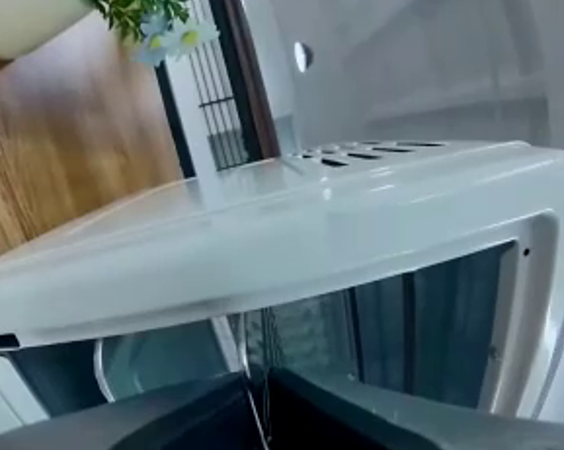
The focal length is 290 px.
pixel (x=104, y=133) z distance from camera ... 302 mm.
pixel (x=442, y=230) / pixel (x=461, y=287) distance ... 63 mm.
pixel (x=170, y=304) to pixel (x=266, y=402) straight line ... 50 mm.
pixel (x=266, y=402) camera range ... 96 mm.
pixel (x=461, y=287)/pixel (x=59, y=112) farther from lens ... Pixel (x=59, y=112).
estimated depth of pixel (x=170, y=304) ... 83 mm.
